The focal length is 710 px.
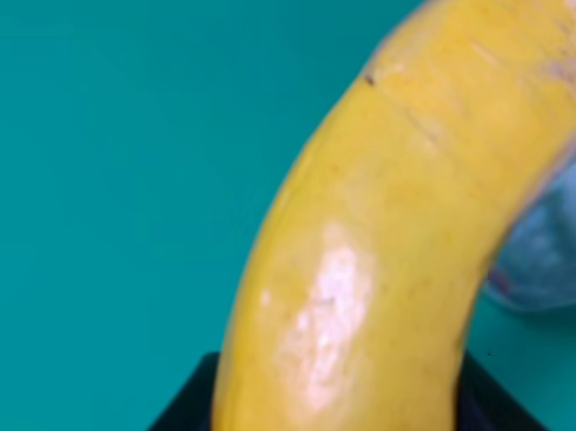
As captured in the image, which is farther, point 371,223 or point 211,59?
point 211,59

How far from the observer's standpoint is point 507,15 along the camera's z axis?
85 mm

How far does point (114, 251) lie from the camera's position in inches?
12.01

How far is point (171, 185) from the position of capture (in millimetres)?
316

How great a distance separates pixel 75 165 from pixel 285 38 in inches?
4.49

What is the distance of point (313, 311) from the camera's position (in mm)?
80

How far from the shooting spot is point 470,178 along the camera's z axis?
3.22 inches

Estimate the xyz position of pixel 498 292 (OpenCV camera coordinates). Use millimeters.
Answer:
(90, 33, 302)

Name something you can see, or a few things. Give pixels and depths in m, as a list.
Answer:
- banana [394, 259]: 0.080 m

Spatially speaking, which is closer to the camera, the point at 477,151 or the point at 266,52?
the point at 477,151

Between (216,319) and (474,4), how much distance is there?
235 mm

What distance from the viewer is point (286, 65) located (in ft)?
1.11

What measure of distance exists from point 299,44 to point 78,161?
0.382ft

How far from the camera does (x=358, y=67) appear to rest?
346 millimetres

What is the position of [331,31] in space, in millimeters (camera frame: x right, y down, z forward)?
(21, -89, 347)

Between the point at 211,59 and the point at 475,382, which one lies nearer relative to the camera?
the point at 475,382

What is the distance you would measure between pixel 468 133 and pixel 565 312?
0.27 m

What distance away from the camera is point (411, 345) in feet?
0.27
